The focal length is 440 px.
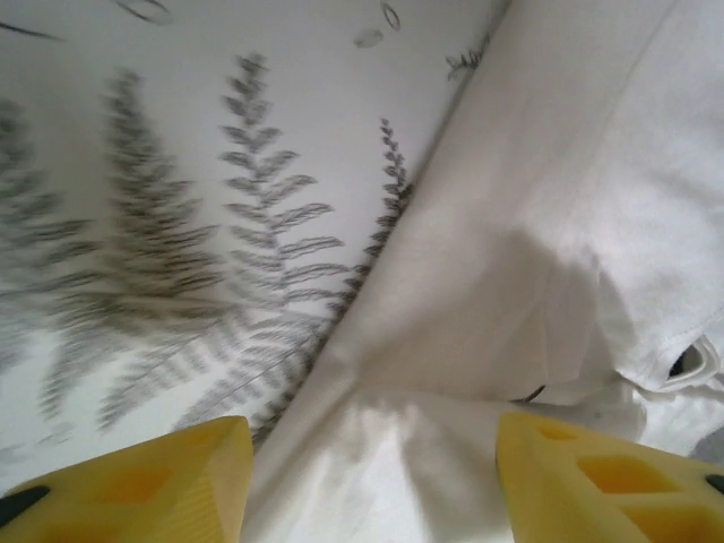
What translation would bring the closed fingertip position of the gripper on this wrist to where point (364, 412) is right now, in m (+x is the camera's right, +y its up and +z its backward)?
(-0.002, 0.000, -0.014)

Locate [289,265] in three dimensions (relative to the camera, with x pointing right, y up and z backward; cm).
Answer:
(-1.7, 0.2, -10.0)

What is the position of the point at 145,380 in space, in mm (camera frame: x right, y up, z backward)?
(-52, -25, -102)

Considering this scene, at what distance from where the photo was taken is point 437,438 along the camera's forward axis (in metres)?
0.107

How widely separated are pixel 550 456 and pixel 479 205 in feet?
0.193

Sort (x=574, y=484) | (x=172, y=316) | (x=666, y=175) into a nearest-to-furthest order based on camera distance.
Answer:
(x=574, y=484) → (x=172, y=316) → (x=666, y=175)

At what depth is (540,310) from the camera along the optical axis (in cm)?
13.0

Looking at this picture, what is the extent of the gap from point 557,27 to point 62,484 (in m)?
0.123

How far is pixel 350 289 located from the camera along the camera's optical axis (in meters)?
0.112

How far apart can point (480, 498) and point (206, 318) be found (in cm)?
7.5

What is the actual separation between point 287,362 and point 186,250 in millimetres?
43

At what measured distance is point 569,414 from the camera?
148mm

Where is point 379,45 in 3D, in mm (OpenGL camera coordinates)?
(3, 42, -81)

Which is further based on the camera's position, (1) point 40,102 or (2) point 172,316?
(2) point 172,316

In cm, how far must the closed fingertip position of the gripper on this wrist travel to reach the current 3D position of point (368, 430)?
1.5

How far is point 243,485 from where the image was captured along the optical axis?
8.9cm

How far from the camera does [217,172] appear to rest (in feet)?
0.270

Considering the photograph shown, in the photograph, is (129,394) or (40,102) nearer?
(40,102)

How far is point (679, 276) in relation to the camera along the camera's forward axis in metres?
0.174

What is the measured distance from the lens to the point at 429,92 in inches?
3.55

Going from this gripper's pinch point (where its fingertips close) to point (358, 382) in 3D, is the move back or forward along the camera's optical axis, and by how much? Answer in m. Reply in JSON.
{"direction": "forward", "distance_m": 0.018}

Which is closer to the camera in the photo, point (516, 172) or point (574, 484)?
point (574, 484)

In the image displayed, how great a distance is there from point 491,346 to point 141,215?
95mm

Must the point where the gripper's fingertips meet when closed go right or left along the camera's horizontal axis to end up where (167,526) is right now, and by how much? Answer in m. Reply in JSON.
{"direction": "left", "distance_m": 0.028}

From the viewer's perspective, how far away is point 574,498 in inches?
2.36

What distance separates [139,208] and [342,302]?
5.2 centimetres

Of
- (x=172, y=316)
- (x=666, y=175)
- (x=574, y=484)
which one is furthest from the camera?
(x=666, y=175)
